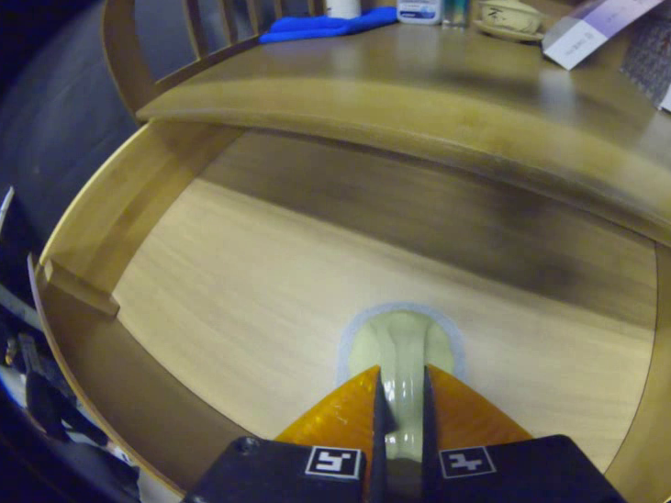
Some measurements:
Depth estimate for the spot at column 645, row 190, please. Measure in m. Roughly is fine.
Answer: I'd say 0.07 meters.
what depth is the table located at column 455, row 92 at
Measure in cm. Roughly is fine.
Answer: 13 centimeters.
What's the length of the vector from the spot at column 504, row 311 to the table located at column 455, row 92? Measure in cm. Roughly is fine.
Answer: roughly 17 centimeters
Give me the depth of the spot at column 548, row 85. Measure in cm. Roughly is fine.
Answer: I'd say 13 centimeters.
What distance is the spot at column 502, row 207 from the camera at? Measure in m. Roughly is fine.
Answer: Around 0.22 meters.
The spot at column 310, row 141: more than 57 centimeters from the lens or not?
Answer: no
